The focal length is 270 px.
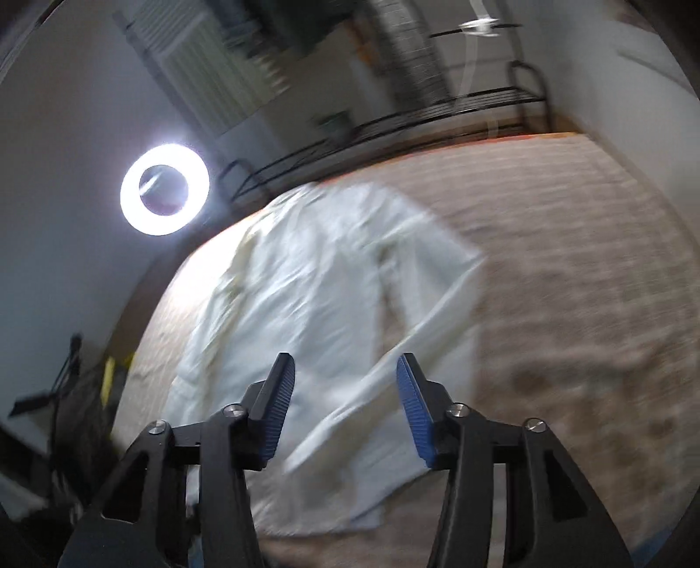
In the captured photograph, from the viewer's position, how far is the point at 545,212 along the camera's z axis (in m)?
0.274

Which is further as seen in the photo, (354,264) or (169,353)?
(169,353)

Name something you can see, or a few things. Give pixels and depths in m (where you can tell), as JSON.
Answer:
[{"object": "sleeve", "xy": [389, 367], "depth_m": 0.207}, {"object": "shirt", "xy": [315, 306], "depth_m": 0.327}, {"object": "bright ring light", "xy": [164, 189]}, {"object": "black metal rack", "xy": [437, 109]}]

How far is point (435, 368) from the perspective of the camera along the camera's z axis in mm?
227

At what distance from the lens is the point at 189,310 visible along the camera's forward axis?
54.3cm

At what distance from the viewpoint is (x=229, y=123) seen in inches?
38.31

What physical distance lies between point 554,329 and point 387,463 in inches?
7.59

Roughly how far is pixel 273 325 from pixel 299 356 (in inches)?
3.01

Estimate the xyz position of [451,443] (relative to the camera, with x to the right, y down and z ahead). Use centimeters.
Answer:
(3.2, 4.6, 6.6)

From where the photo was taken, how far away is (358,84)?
1.120 meters

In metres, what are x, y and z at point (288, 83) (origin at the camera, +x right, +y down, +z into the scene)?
(-0.234, -0.859, 0.860)

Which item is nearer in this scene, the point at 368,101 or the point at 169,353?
the point at 169,353

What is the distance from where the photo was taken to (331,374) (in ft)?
0.883

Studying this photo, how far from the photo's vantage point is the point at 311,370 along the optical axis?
0.922 ft

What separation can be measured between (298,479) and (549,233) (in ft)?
1.283

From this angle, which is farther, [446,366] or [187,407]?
[187,407]

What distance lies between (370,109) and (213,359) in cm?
143.8

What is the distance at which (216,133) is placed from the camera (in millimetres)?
1010
